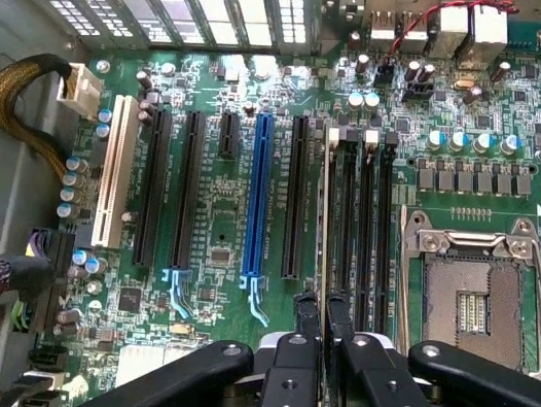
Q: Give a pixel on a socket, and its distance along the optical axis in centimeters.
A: (471,300), 20.6 cm
